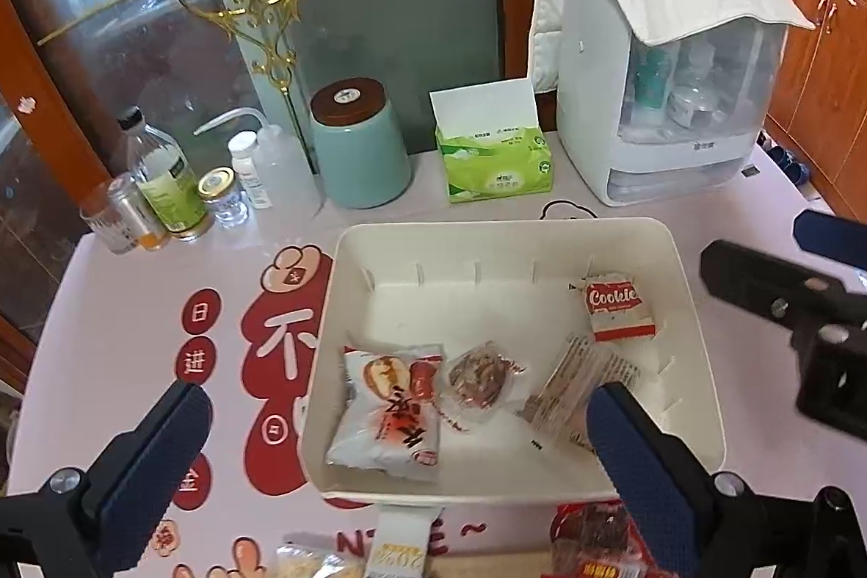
(1) How long is the teal canister at (365, 165)? Answer in centimetres.
Solution: That's around 15.3 cm.
(2) is the teal canister at (365, 165) thinner than 20 cm across
(yes/no)
Solution: yes
(3) Estimate how far from the lens the white bin at (454, 285) is. Answer in centimetres.
Solution: It's roughly 45.2 cm from the lens.
(4) depth from camera for the teal canister at (365, 165)
Answer in centimetres.
Solution: The depth is 49.5 cm.
(5) Please compute the straight-line distance between the teal canister at (365, 165) and the white bin at (454, 285). Answer in centimetres.
Solution: I'd say 16.6 cm.
